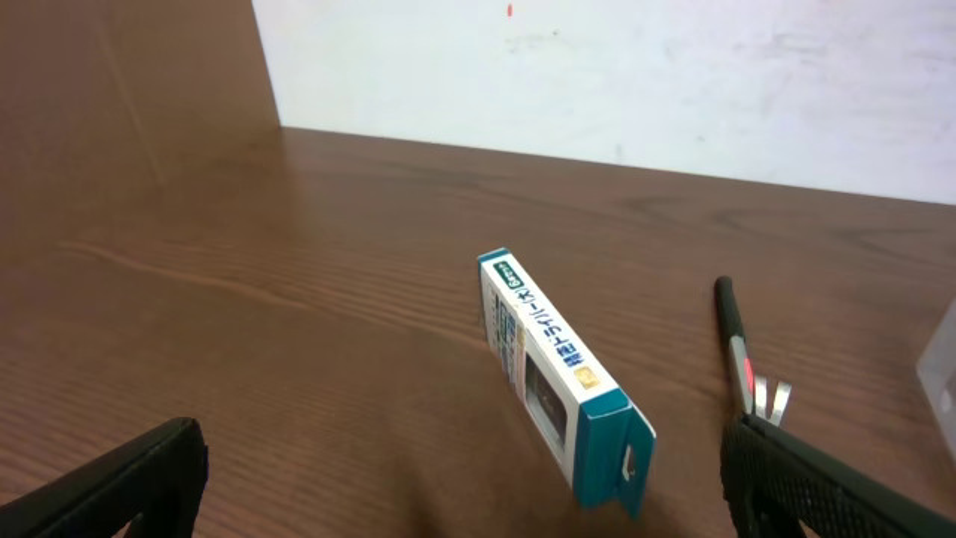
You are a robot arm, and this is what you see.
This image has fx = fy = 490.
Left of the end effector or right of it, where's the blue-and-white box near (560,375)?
Right
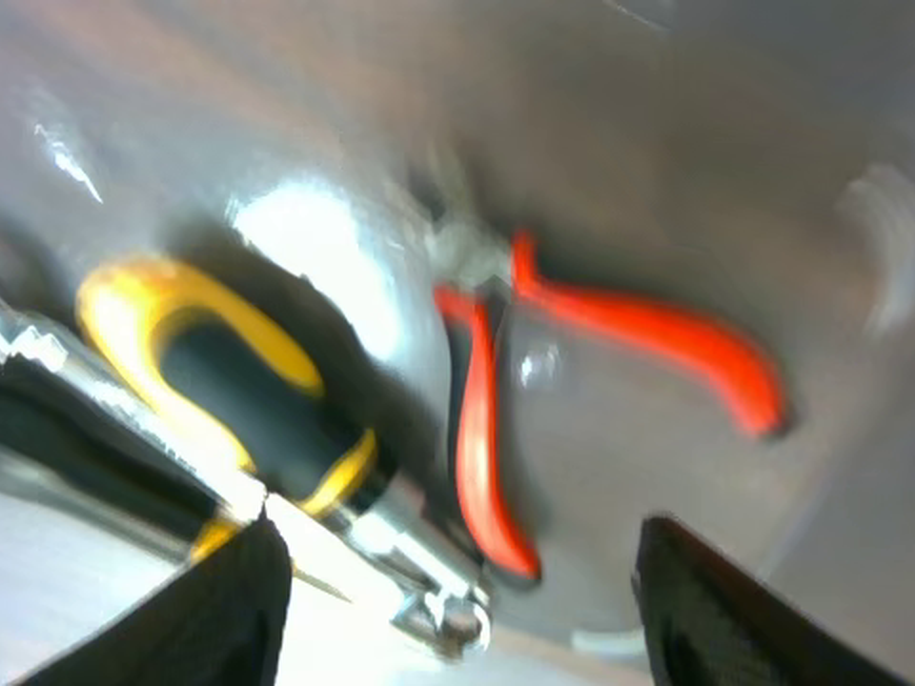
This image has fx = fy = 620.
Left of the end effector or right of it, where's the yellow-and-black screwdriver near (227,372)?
Left
